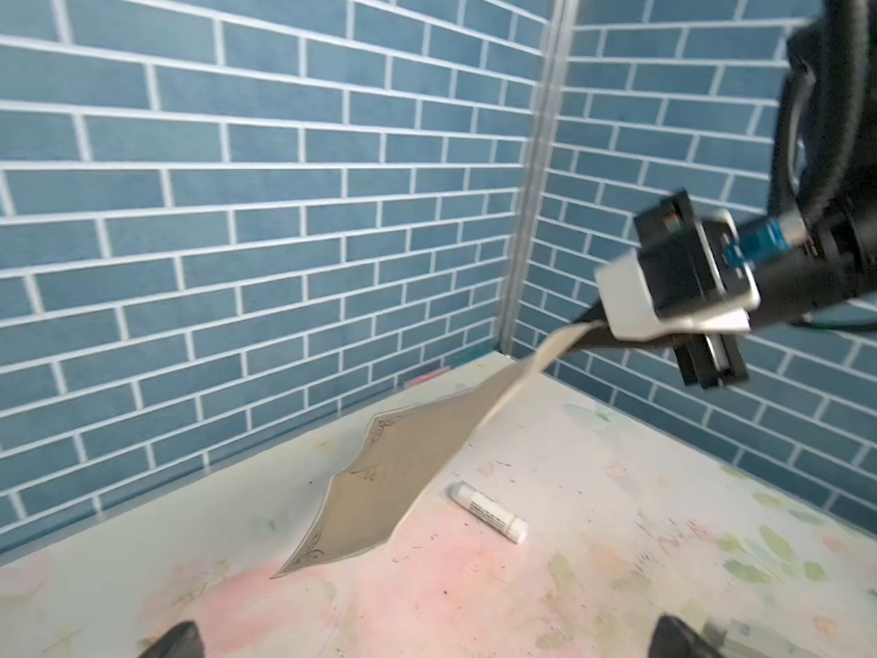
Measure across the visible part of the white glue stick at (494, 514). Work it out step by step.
Physical span: about 10.5 cm
Opposite edges: (451, 485), (525, 536)
Apparent span = sqrt((525 - 451)^2 + (536 - 485)^2) = 90 px
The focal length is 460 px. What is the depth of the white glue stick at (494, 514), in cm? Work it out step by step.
Depth = focal length * physical span / apparent span = 460 * 10.5 / 90 = 53.7 cm
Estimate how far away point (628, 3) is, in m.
0.694
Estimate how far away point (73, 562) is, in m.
0.464
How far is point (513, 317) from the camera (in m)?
0.984
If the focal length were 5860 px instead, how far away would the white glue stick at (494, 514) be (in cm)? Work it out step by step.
Depth = focal length * physical span / apparent span = 5860 * 10.5 / 90 = 683.7 cm
